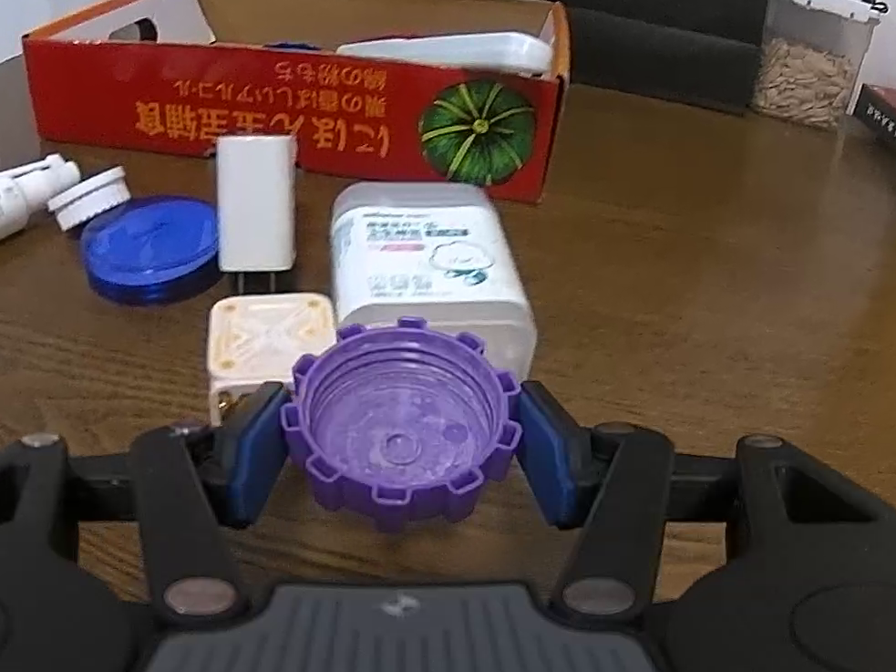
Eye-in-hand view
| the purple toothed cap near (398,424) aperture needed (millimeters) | 46 |
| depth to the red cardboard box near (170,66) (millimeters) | 354 |
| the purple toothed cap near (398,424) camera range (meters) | 0.14 |
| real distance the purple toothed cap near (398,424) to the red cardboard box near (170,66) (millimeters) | 283 |
